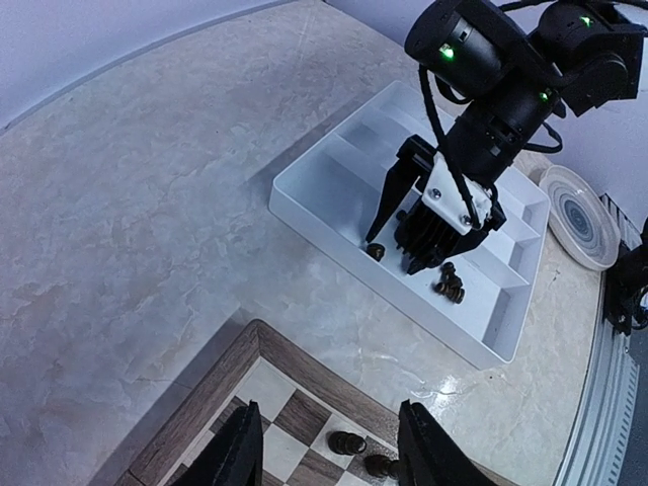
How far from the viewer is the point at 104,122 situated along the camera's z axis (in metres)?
0.32

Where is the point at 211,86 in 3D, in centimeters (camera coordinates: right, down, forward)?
(-13.7, -18.9, 38.8)

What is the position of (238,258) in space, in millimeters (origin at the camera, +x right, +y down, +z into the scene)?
(-73, 13, 294)

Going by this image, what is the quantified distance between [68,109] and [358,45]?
448mm

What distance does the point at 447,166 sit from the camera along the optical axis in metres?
0.22

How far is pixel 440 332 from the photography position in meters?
0.30

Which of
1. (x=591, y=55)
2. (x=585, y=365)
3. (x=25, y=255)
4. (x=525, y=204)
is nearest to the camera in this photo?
(x=591, y=55)

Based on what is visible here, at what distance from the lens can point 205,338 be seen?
254mm

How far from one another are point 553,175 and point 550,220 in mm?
117

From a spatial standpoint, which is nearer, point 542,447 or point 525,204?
point 542,447

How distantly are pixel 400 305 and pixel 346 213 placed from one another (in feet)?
0.34

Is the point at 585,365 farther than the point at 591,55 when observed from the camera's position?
Yes

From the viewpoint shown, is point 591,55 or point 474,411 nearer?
point 591,55

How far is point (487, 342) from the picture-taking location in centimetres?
31.8

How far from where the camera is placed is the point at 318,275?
1.008 feet

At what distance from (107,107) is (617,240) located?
75.7cm

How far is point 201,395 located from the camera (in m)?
0.21

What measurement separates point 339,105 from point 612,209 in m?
0.58

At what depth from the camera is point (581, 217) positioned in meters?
0.47

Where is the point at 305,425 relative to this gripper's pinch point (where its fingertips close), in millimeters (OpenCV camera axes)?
(-15, 72, 127)

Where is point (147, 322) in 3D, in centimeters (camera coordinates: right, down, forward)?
(-13.6, 6.0, 24.6)

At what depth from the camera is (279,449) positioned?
20.8 cm

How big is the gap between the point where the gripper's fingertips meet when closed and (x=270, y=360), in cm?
15.1

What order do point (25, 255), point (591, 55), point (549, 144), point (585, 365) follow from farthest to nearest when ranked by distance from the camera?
point (549, 144) > point (585, 365) > point (25, 255) > point (591, 55)

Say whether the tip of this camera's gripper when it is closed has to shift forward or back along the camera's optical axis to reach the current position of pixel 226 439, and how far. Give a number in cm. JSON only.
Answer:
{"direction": "back", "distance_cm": 2.1}

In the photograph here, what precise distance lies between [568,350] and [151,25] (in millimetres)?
702

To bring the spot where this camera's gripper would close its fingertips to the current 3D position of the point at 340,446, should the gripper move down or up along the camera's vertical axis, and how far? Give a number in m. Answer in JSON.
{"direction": "down", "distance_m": 0.084}
